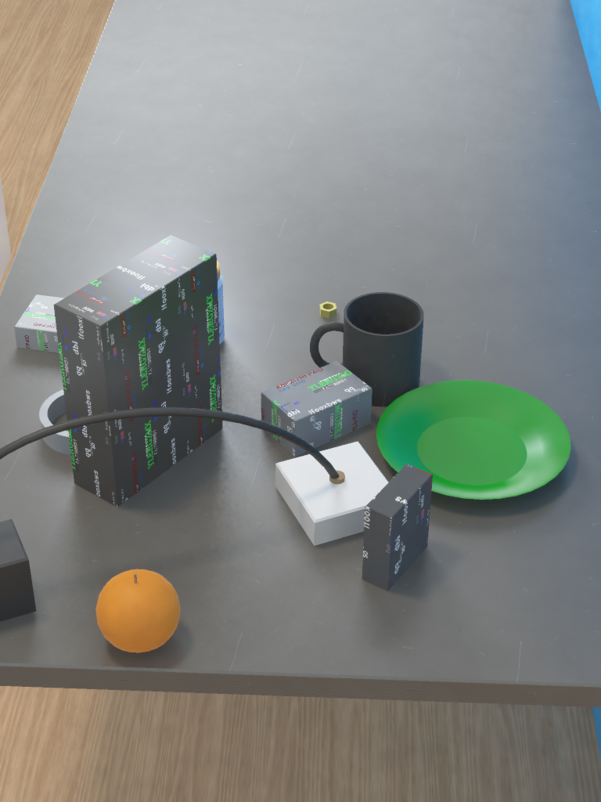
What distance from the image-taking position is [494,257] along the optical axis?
1859mm

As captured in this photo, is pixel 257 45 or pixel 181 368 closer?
pixel 181 368

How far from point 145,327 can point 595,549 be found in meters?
0.485

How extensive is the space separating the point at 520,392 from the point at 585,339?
0.167 meters

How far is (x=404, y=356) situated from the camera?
1570 millimetres

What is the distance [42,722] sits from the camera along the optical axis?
209.7cm

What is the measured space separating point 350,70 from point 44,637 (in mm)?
1279

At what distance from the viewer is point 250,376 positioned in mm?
1648

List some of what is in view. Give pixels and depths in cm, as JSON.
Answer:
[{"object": "nut", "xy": [328, 309], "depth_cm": 174.1}, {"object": "mug", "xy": [377, 352], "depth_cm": 156.1}]

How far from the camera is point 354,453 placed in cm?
148.3

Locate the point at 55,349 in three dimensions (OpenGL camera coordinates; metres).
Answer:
(-0.283, 0.059, -1.681)

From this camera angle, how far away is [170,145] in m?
2.108

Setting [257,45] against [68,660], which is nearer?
[68,660]

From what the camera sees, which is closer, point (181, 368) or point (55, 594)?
point (55, 594)

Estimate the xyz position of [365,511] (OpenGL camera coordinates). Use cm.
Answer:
(6.0, -10.1, -133.1)

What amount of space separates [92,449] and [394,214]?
67.1cm

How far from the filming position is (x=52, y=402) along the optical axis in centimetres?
156.8

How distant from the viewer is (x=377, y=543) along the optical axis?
4.410 feet
